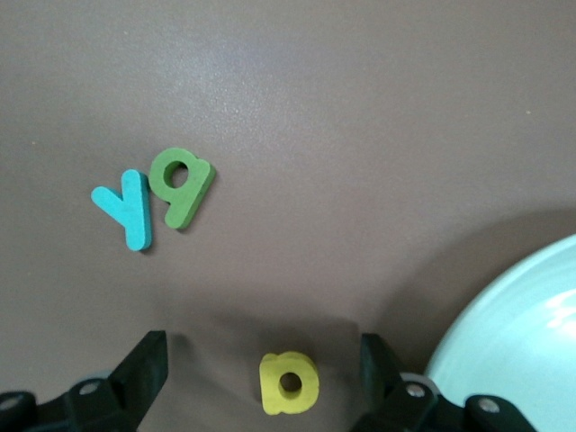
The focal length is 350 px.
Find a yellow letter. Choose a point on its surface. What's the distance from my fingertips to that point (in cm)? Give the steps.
Where the fingertips would meet: at (267, 344), depth: about 16.4 cm
Yellow letter: at (279, 400), depth: about 14.8 cm
Ahead = object depth - fingertip depth = 14.8 - 16.4 = -1.6 cm
Right of the fingertips: about 0.6 cm
Down from the fingertips: about 1.9 cm
Straight-line distance = sqrt(ahead^2 + right^2 + down^2) = sqrt((-1.6)^2 + 0.6^2 + 1.9^2) = 2.6 cm
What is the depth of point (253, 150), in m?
0.16
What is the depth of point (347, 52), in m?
0.15
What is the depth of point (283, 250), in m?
0.15
